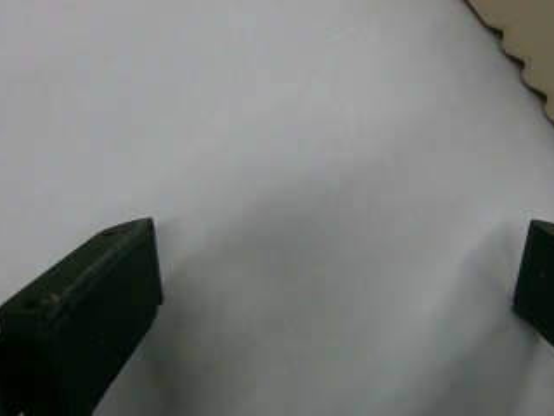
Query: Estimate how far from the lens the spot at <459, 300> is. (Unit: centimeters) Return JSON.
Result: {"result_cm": 10.2}
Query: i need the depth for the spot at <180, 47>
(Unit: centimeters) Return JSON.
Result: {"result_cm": 14.8}
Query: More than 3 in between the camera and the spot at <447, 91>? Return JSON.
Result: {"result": true}
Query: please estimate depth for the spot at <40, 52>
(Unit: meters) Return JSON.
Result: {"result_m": 0.152}
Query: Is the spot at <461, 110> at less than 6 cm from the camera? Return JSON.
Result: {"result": false}
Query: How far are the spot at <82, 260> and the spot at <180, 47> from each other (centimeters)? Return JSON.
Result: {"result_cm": 10.4}
